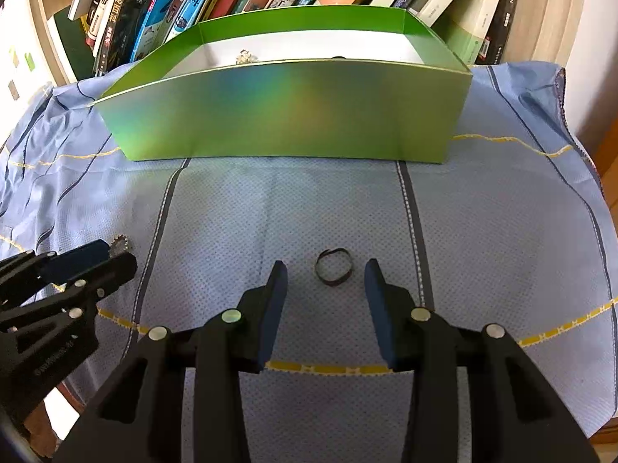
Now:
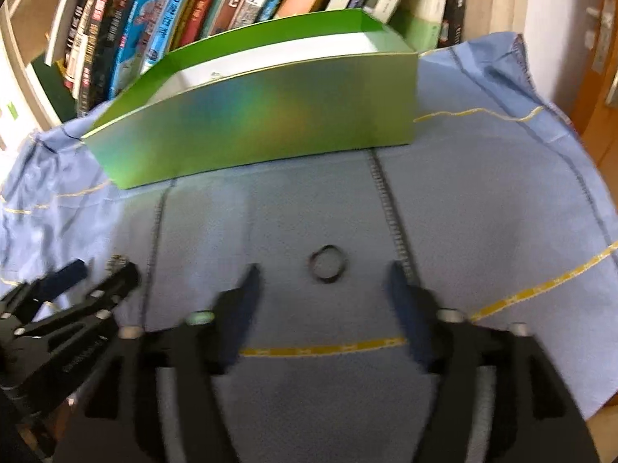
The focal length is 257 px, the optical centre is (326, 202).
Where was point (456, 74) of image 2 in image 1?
[493, 95]
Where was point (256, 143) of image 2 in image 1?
[283, 136]
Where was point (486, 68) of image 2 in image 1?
[522, 95]
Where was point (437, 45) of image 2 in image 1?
[476, 60]
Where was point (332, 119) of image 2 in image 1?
[368, 125]
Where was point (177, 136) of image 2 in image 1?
[198, 116]
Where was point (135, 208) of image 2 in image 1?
[143, 185]
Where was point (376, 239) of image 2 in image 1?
[396, 261]
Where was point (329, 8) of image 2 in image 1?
[373, 3]
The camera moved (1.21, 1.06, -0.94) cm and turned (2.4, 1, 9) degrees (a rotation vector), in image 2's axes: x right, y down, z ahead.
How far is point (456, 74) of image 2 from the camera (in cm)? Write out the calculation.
Match in image 1: (493, 95)
Lens distortion: too large to triangulate
Depth by eye: about 26.1 cm
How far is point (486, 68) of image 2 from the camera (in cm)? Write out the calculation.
Match in image 1: (522, 95)
Lens distortion: too large to triangulate
Depth by eye: about 24.4 cm
